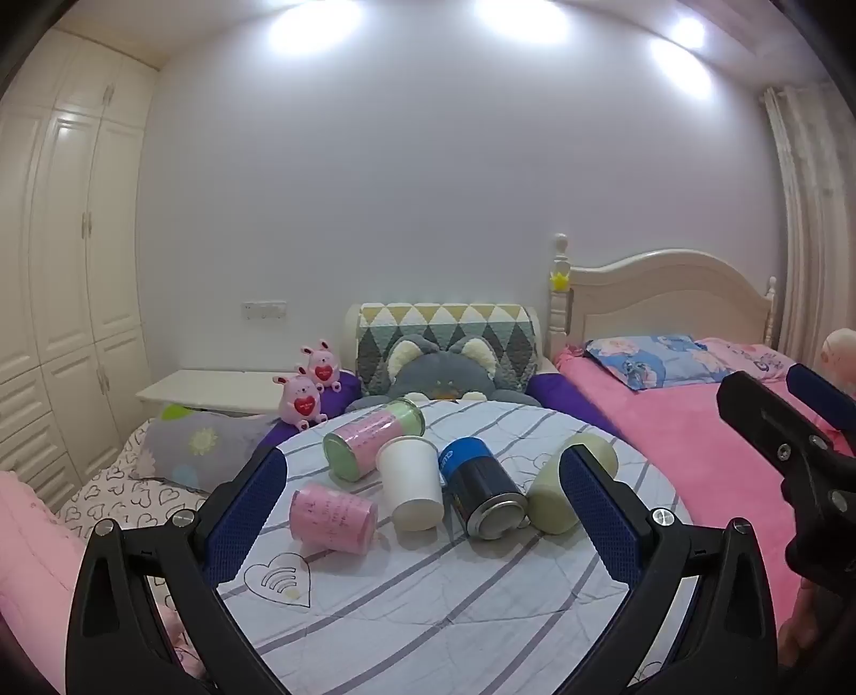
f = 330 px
Question: Would you say the white paper cup at (408,466) is narrower than 10 cm? Write 1 for yes and 0 for no.
Answer: 1

Question: Along the camera's axes, how far is it from the pink cup at (334,519) to the white paper cup at (408,466) in each of left/right, up/down and forward/back? (in centimeters)
Answer: right 6.1, up 2.7, forward 7.0

